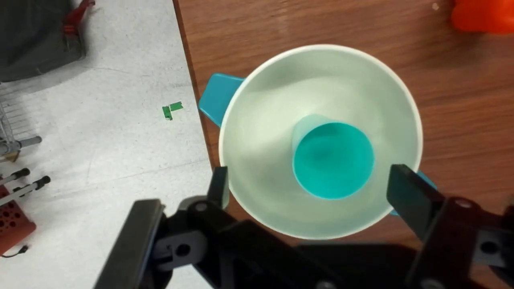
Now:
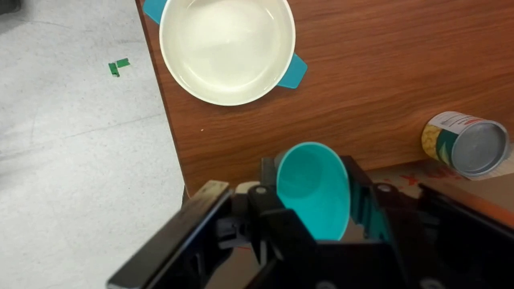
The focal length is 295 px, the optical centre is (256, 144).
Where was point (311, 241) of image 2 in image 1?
on the gripper
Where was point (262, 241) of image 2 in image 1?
on the gripper
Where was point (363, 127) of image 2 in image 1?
hidden
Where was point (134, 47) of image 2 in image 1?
[188, 91]
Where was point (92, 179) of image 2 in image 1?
hidden
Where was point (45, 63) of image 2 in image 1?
[104, 107]
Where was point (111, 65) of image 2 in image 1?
[164, 108]
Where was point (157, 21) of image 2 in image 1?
[218, 124]
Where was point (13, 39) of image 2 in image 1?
[78, 84]
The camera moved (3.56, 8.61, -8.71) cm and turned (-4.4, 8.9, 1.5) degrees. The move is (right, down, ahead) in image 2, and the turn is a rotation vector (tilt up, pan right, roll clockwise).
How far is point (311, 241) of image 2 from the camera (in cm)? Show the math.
Match in image 1: it moves with the camera, so can't triangulate
Depth ≈ 8.8 cm
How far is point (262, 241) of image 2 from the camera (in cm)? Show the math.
Match in image 1: it moves with the camera, so can't triangulate
Depth ≈ 10.8 cm
